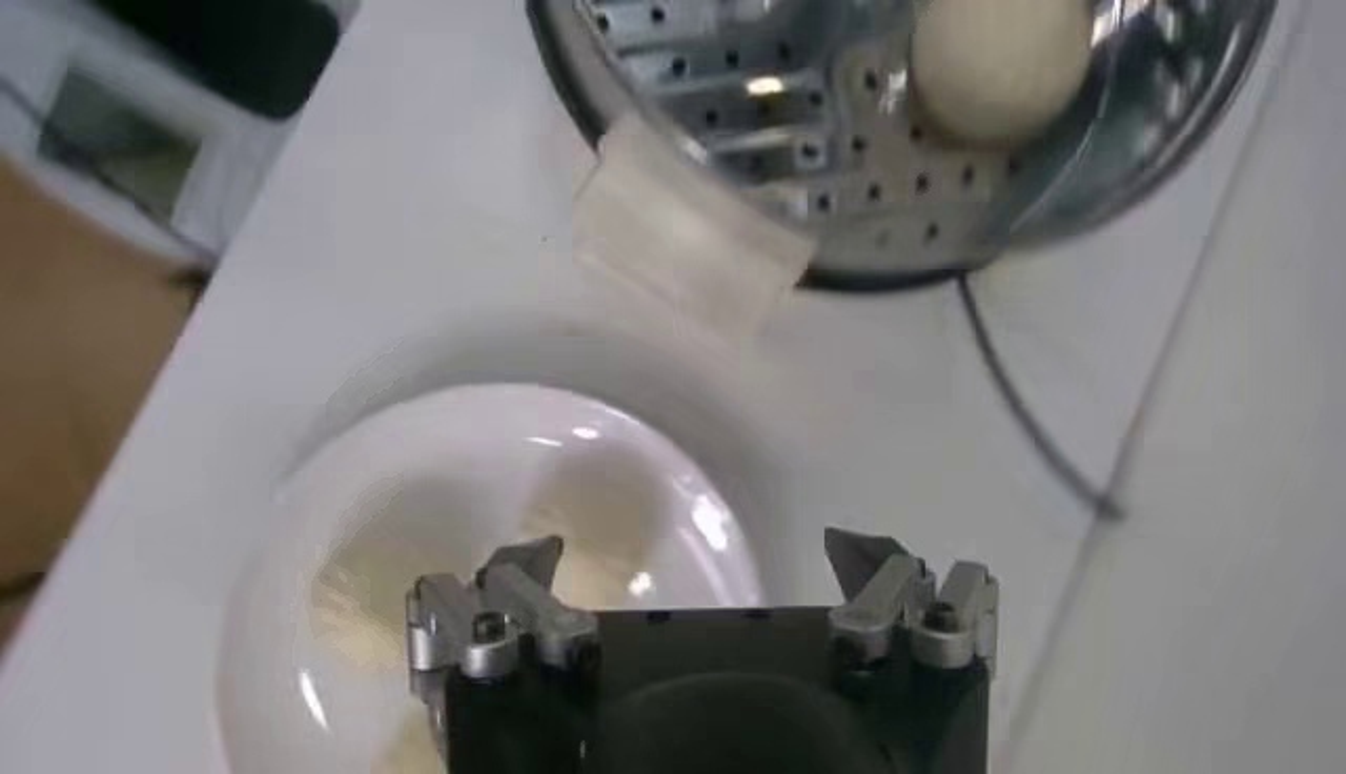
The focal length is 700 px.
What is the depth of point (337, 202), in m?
0.415
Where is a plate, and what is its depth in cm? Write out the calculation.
Location: (356, 526)
Opposite edges: (220, 692), (681, 448)
Apparent span = √((681 - 220)² + (692 - 448)²) = 522 px
True span ≈ 29.3 cm
Depth = focal length × true span / apparent span = 700 × 29.3 / 522 = 39.3 cm
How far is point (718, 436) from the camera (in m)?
0.456
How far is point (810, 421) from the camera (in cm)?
46.7
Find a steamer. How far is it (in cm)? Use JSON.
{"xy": [844, 192], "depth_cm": 31.1}
